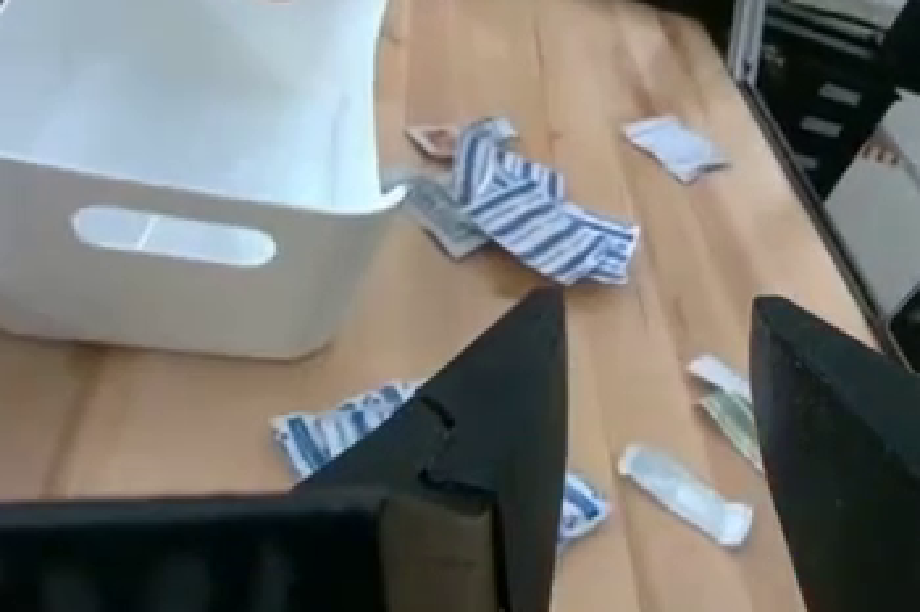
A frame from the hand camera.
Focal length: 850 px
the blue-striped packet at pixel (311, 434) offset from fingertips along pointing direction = 123 millimeters.
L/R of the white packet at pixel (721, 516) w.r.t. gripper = Right.
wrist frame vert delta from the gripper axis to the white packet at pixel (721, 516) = 157 millimeters down.
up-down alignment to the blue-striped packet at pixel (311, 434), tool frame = 108 millimeters down.
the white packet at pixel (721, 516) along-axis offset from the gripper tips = 144 millimeters.
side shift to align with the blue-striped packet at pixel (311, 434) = 97 millimeters left.
